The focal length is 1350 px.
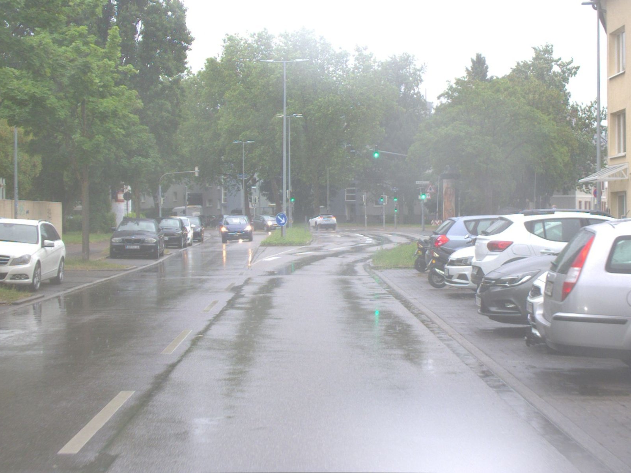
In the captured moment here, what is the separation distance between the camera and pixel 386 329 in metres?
17.7

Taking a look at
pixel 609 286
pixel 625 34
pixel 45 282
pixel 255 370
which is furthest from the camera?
pixel 625 34

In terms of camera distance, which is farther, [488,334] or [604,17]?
[604,17]

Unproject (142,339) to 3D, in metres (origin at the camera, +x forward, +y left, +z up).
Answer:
(16.36, 2.10, -1.24)

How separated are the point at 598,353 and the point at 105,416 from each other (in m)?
4.40

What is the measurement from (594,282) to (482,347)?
12.1 ft

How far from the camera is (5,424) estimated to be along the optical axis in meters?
9.76

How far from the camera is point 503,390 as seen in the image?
38.8ft

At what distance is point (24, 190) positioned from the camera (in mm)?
55660

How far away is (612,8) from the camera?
46.0 meters

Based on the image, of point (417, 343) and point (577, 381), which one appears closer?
point (577, 381)

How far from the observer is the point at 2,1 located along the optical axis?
930 inches

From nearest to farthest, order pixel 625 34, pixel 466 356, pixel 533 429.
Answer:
pixel 533 429, pixel 466 356, pixel 625 34

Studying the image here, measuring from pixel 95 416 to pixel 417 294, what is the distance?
1553 centimetres

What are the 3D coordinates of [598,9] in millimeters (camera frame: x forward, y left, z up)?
(48451, -10134, 8075)

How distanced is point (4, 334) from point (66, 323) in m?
2.45

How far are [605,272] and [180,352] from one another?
16.2 feet

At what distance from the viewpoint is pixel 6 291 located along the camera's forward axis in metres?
24.5

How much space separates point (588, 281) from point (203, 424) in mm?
4048

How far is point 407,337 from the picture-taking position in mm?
16664

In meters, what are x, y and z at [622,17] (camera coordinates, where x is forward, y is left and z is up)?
(44.99, -10.21, 7.24)

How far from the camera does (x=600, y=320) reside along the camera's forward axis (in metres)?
11.8

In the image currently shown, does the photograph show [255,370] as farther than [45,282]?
No
